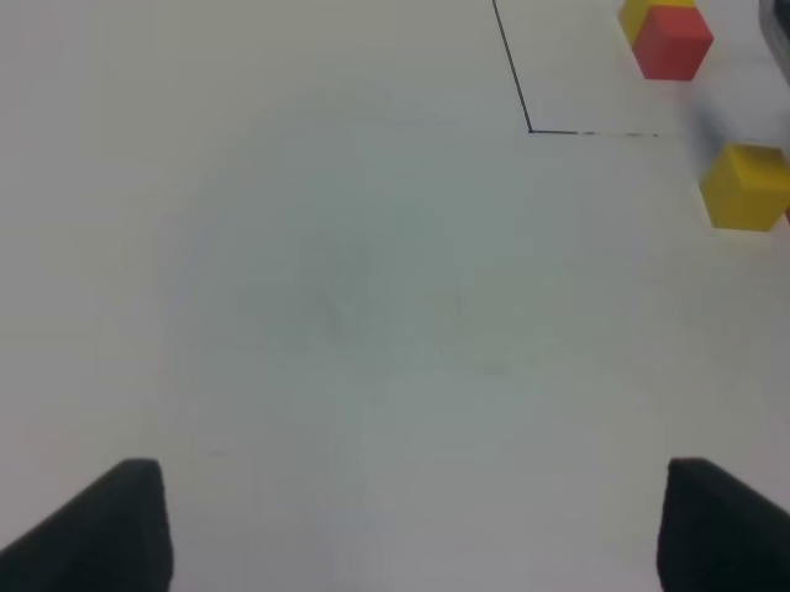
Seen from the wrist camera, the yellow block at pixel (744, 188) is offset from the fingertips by 21.6 cm right.
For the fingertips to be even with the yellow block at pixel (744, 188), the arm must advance 36.5 cm.
